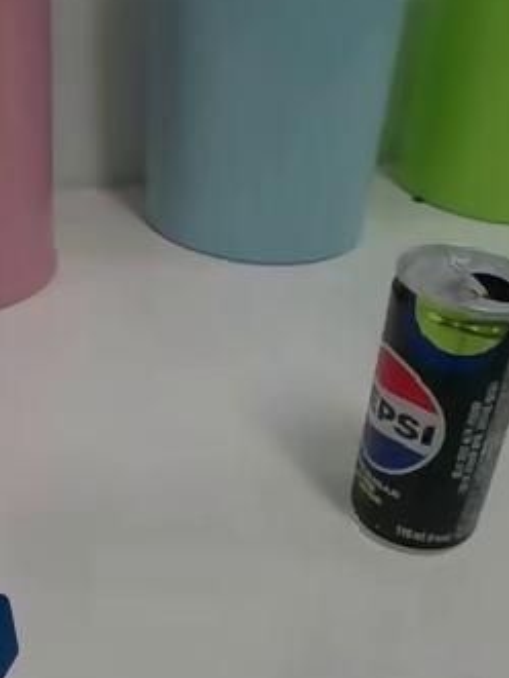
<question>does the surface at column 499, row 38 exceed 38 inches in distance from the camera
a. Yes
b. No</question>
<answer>b</answer>
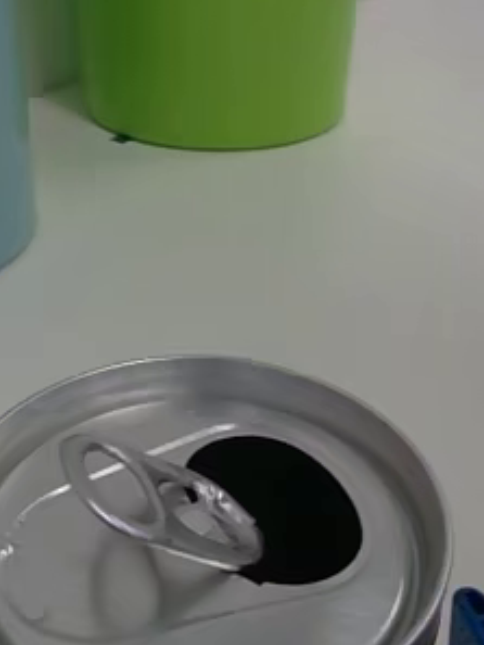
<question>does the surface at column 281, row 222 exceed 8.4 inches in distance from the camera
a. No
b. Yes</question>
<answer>b</answer>
